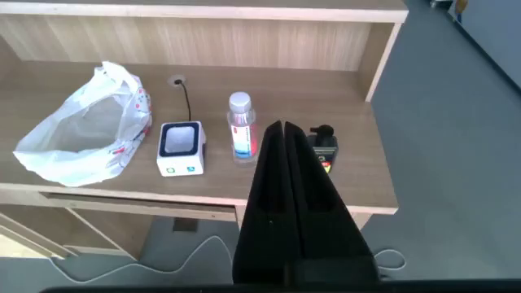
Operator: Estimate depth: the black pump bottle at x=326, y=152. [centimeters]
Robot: 55.6 cm
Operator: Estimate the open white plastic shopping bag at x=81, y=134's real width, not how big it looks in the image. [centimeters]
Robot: 30.7 cm
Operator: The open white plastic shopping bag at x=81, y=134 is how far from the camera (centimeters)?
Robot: 68.1 cm
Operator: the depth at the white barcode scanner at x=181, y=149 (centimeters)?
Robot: 58.9 cm
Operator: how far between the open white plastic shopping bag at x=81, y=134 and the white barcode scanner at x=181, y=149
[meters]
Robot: 0.302 m
